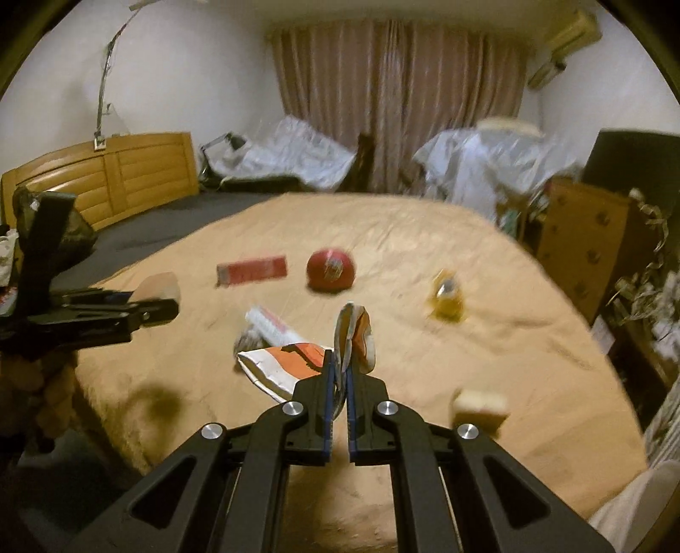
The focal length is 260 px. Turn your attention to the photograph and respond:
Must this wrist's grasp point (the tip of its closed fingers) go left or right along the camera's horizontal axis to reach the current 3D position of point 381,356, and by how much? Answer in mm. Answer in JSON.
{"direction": "right", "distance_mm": 45}

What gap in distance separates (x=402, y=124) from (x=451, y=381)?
2.515 meters

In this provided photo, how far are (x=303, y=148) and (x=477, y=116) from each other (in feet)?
5.672

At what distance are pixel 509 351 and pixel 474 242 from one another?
1.560 feet

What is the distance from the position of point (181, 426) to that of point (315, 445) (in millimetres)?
204

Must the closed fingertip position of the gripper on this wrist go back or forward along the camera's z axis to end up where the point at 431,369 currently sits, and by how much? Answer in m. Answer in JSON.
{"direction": "forward", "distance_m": 0.130}

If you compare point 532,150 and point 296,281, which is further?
point 532,150

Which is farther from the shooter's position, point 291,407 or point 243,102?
point 243,102

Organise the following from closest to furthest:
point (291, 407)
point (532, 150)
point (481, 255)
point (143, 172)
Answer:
point (291, 407) → point (481, 255) → point (143, 172) → point (532, 150)

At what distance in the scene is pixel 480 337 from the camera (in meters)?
0.300

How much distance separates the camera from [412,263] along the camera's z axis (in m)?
0.518

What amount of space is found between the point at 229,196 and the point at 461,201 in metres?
1.575

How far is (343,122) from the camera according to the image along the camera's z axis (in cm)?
219.6

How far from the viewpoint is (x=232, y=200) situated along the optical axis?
4.236 feet

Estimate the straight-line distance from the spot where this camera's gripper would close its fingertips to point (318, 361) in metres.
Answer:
0.014

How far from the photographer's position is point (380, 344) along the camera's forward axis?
298mm

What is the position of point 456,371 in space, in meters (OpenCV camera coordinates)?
(0.127, 0.090, 0.253)

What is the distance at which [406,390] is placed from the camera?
236mm

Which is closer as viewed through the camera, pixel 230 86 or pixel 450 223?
pixel 450 223

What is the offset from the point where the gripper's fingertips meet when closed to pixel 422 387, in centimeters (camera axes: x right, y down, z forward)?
(8.3, 6.2, 11.0)

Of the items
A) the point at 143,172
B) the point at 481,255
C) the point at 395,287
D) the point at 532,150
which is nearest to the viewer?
the point at 395,287

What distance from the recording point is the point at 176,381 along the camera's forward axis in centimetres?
23.4

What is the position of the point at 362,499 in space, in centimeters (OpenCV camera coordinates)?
(1.7, 15.3, 14.4)

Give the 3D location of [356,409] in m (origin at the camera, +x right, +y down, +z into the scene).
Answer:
(0.006, 0.041, 0.081)

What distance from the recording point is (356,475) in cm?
16.3

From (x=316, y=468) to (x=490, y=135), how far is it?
2311 mm

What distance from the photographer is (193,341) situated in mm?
295
